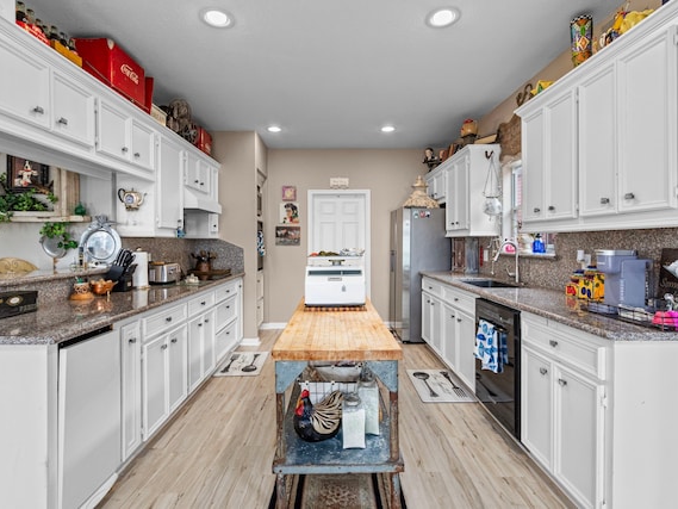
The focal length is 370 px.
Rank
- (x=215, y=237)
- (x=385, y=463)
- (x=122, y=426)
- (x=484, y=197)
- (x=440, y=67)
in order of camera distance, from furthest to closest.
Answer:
(x=215, y=237), (x=484, y=197), (x=440, y=67), (x=122, y=426), (x=385, y=463)

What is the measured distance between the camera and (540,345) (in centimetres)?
204

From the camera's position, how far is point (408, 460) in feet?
7.34

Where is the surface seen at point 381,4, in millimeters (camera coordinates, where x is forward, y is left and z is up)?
(2222, -256, 1490)

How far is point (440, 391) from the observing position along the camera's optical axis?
3.26 metres

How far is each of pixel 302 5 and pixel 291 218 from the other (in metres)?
3.41

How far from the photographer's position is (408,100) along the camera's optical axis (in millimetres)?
3660

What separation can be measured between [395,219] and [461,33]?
2.76 meters

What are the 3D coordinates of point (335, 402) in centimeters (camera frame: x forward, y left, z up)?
(194, 2, -77)

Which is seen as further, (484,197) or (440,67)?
(484,197)

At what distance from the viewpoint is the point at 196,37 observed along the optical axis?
256cm

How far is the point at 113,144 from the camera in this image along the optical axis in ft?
8.27

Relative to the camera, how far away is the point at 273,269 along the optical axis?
547 centimetres

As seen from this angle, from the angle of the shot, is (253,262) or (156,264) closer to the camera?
(156,264)

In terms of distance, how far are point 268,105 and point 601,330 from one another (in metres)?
3.41

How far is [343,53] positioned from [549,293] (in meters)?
2.30

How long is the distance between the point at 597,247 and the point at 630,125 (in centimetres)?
91

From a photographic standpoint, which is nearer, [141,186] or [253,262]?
[141,186]

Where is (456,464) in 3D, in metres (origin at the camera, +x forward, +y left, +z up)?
(2.20, -0.70, -1.24)

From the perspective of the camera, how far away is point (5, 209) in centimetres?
201

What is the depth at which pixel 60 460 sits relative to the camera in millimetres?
1560

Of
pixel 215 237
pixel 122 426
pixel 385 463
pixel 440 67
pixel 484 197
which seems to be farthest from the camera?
pixel 215 237

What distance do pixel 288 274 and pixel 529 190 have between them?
3.56 m
